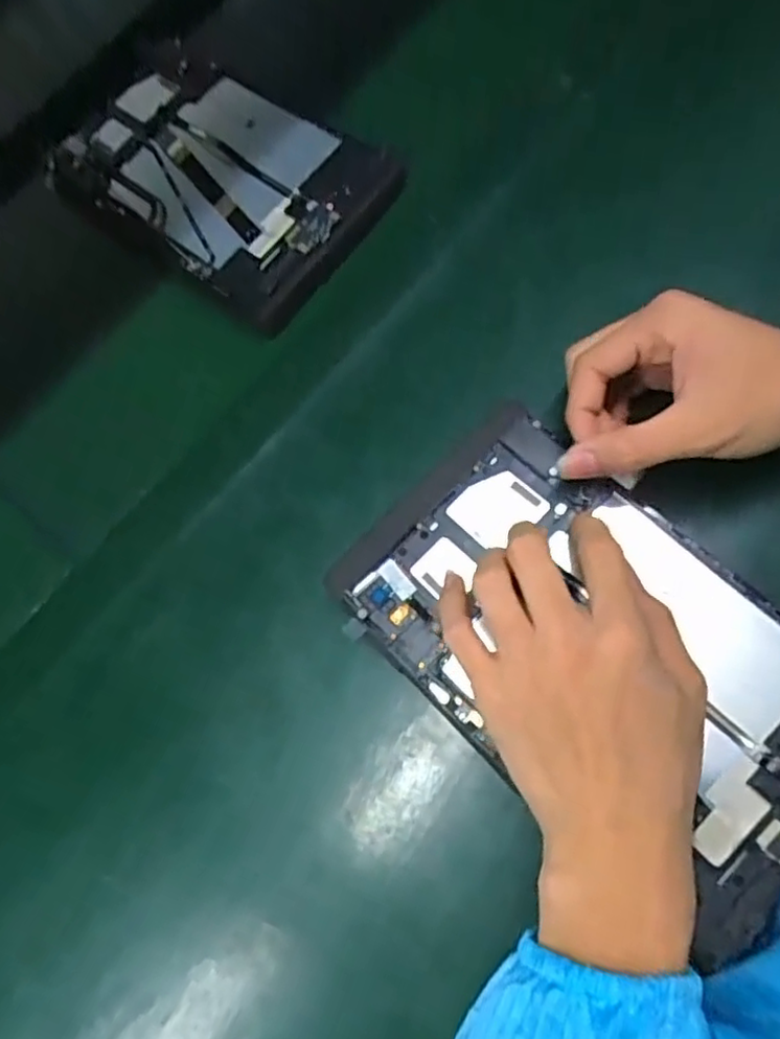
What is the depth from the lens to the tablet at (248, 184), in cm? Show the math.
Opposite edges: (110, 102), (346, 259)
True size across the view ≈ 20.3 cm
Size in pixels = √((346 - 110)² + (259 - 102)²) = 283 px
Focal length ≈ 690 px
Distance from the camera = focal length × true size / size in pixels = 690 × 20.3 / 283 = 49.5 cm
